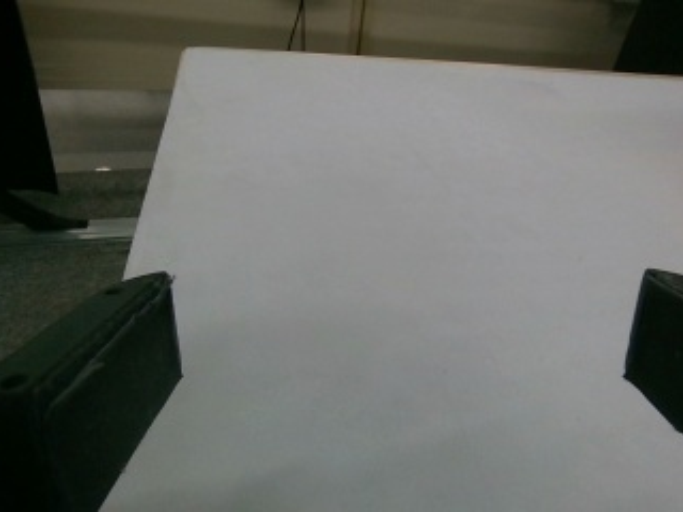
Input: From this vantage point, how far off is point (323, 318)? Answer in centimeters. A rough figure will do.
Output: 16
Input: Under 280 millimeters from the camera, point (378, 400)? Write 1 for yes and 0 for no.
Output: 1
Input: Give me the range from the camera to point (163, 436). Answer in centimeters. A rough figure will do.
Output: 12
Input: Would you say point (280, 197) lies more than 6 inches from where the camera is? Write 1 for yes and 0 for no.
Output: 1
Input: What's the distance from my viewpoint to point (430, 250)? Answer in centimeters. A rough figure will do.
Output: 20
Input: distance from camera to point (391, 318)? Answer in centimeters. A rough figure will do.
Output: 16
